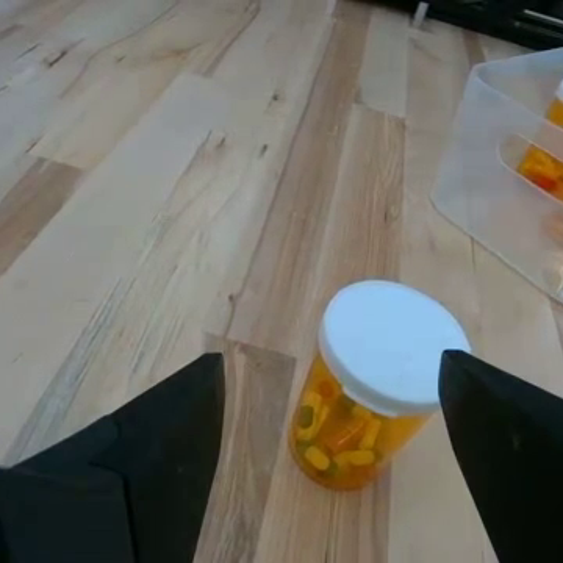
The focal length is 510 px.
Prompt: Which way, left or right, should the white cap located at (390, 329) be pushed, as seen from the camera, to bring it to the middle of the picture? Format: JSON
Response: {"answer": "left"}

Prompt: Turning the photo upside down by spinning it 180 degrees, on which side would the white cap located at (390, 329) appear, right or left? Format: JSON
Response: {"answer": "left"}

